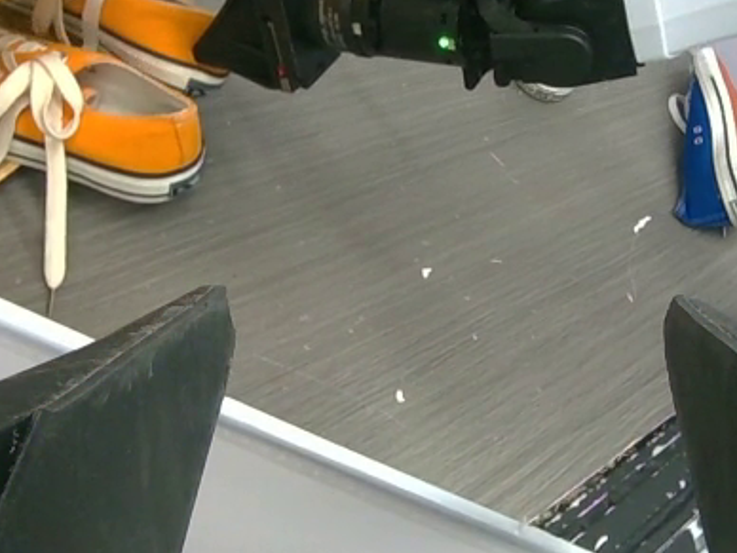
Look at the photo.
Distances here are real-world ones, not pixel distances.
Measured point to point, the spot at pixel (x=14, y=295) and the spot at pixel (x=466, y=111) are 0.40 meters apart.
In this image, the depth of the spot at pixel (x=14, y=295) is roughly 0.48 meters.
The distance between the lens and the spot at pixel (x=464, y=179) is 0.64 meters.
